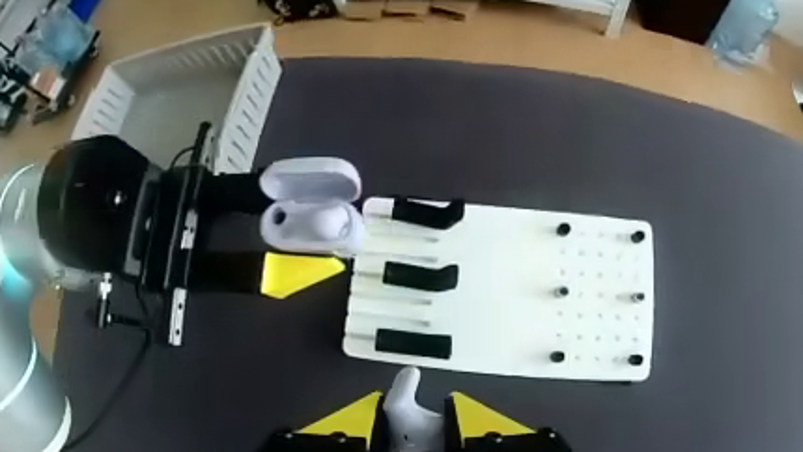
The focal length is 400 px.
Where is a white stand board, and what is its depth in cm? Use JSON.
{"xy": [546, 305], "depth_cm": 35.3}
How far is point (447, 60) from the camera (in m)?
0.438
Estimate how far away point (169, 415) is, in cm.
36.7
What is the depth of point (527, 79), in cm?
42.0
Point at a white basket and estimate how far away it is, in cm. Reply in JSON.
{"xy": [150, 99], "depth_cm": 48.5}
